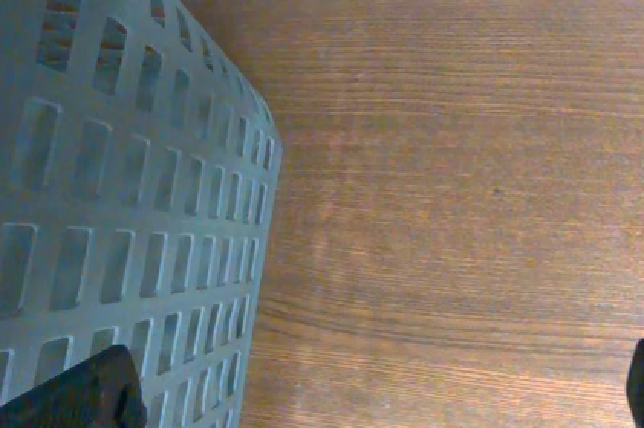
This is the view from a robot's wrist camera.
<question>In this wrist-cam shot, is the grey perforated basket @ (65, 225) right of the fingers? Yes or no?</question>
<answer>No</answer>
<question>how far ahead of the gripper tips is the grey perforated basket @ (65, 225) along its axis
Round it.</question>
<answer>About 7cm</answer>
